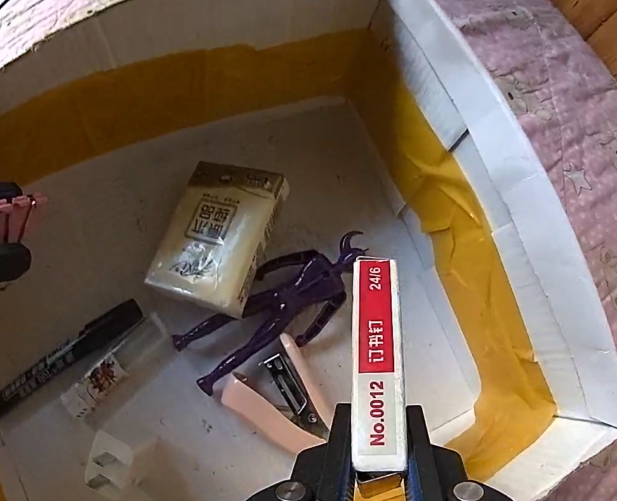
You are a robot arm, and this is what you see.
the spot at pixel 264,220 or the spot at pixel 396,399 in front: The spot at pixel 396,399
the spot at pixel 324,294-the spot at pixel 441,82 closer to camera: The spot at pixel 441,82
the spot at pixel 228,120 camera depth: 0.228 m
the spot at pixel 52,341 rearward offset from the spot at pixel 390,41: 0.029 m
